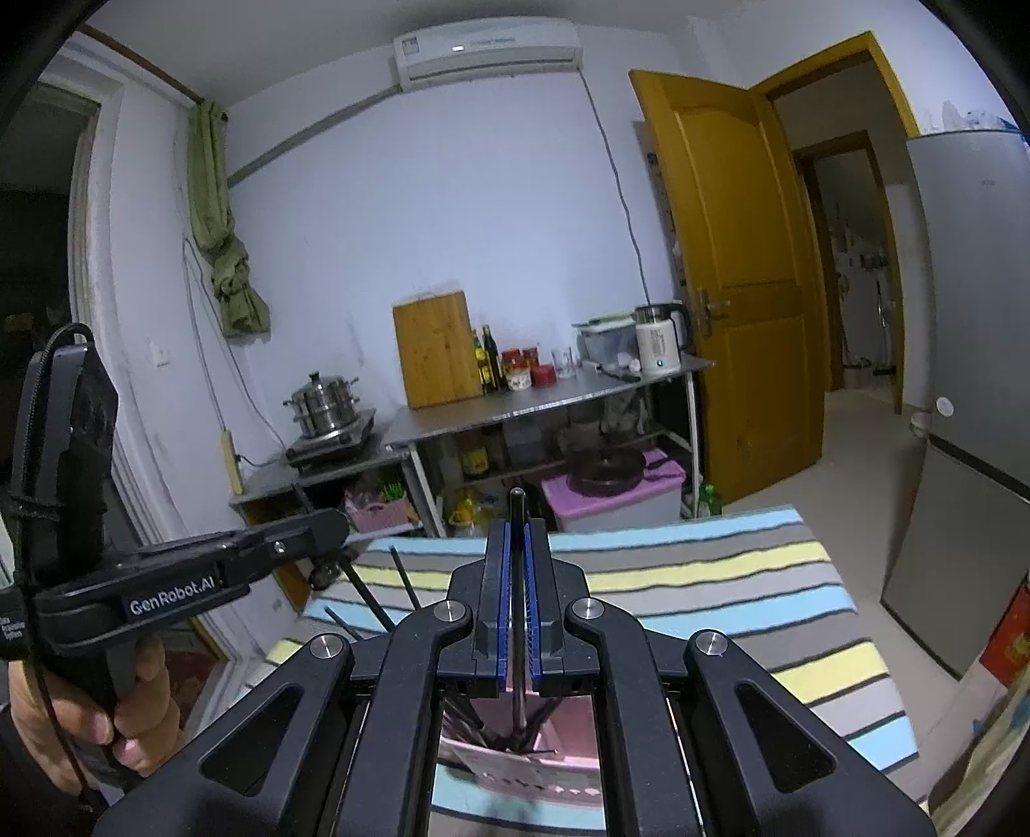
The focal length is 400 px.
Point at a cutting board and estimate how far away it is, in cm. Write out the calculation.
Position in the image: (434, 329)
Edge pixels: (399, 356), (472, 343)
Size in pixels = sqrt((472 - 399)^2 + (356 - 343)^2) = 74 px
Real size: about 30.9 cm
Depth = focal length * real size / size in pixels = 400 * 30.9 / 74 = 167.0 cm
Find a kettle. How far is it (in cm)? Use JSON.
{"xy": [660, 341], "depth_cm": 125.5}
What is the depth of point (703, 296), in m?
1.33
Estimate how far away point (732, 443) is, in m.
1.53
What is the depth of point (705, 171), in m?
1.18
